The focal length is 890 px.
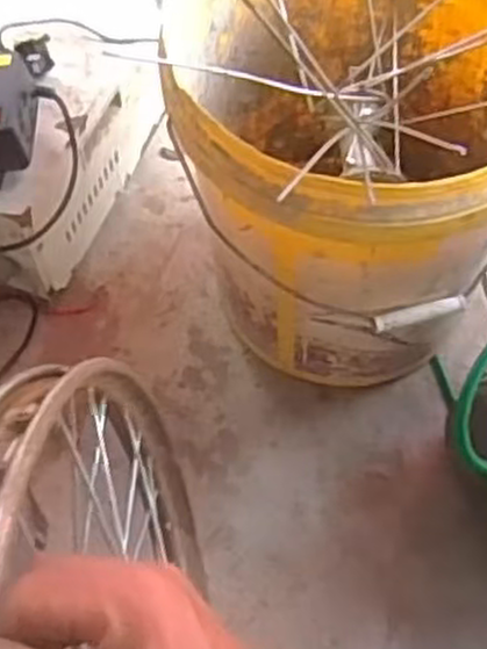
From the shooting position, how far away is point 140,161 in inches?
40.24

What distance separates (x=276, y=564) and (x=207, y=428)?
0.484 ft

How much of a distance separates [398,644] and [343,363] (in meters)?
0.254

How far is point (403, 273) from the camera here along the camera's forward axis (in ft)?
2.247

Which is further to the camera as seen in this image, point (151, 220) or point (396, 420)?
point (151, 220)

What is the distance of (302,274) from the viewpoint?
711 mm

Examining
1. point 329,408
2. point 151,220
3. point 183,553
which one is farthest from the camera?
point 151,220

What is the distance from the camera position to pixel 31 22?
901 millimetres

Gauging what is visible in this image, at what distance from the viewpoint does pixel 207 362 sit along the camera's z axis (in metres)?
0.920

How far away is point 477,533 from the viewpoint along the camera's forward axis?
0.836 metres

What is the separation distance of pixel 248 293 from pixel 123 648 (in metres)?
0.505

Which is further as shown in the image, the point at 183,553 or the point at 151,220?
the point at 151,220

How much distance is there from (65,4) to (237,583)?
0.606 metres

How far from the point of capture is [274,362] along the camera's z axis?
34.84 inches

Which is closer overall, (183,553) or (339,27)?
(183,553)

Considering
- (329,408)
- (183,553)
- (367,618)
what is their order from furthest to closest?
1. (329,408)
2. (367,618)
3. (183,553)

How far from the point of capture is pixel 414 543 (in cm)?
83.3

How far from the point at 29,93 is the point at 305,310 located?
1.064 ft

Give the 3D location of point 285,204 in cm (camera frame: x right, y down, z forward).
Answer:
(2.8, -8.0, 59.6)

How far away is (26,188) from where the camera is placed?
0.826 m

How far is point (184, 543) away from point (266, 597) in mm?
141

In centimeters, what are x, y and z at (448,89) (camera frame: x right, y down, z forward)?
(19.7, -22.6, 85.6)

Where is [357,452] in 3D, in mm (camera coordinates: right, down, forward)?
(110, 124, 868)
